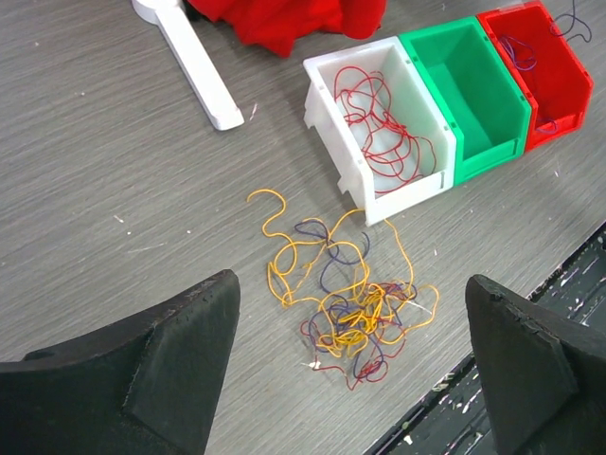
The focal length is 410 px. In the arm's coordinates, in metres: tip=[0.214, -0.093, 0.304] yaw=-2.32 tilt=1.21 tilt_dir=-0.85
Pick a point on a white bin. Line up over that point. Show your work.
White bin: pixel (382, 56)
Spot straight below the gripper: (282, 335)
Offset right in the picture ≈ 0.090 m
Offset up in the picture ≈ 0.310 m
Picture right, in the arm's axes = (cos(yaw), sin(yaw)) = (cos(-2.32), sin(-2.32)) = (-0.681, -0.732)
Picture up, in the arm's axes = (-sin(yaw), cos(yaw)) = (0.732, -0.681)
Move = offset right × picture right + offset up × picture up = 0.090 × (-0.681, -0.732) + 0.310 × (0.732, -0.681) = (0.166, -0.277) m
New position = tip + move = (0.214, -0.093) + (0.166, -0.277) = (0.380, -0.370) m
Distance to move = √(0.166² + (-0.277)²) = 0.323 m
Lined up to begin with (within 0.02 m)? 0.323 ≥ 0.02, so no
